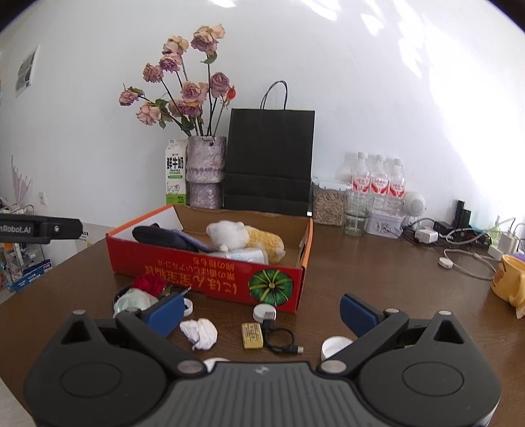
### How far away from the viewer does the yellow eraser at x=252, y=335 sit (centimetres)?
26.3

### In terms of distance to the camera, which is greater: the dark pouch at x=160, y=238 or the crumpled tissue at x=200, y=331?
dark pouch

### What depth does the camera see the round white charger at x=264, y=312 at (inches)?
12.0

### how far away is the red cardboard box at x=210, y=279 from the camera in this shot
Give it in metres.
0.327

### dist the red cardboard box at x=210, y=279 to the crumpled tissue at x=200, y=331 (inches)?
3.6

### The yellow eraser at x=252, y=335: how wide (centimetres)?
2.4

